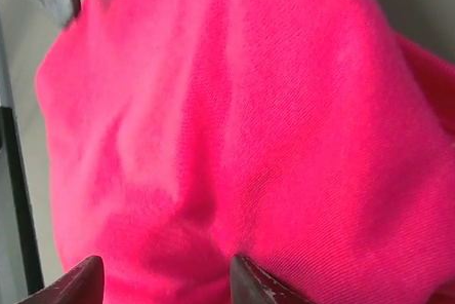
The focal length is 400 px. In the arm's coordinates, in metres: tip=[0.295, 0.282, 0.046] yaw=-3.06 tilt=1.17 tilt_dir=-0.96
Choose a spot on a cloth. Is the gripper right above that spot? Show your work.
Cloth: pixel (239, 107)
Spot straight below the gripper: (166, 265)
Error right in the picture: about 0.035 m
Error up in the picture: about 0.051 m
Picture right, in the arm's axes = (cos(yaw), sin(yaw)) = (cos(-3.06), sin(-3.06)) = (-0.997, -0.082)
Picture up, in the arm's axes = (-sin(yaw), cos(yaw)) = (0.082, -0.997)
Move = error right * picture right + error up * picture up = 0.035 * (-0.997, -0.082) + 0.051 * (0.082, -0.997) = (-0.031, -0.054) m
Target = tip + move = (0.295, 0.282) + (-0.031, -0.054) = (0.264, 0.228) m
Length of the move = sqrt((-0.031)^2 + (-0.054)^2) = 0.062 m
Lined up (within 0.02 m)? 0.062 >= 0.02, so no
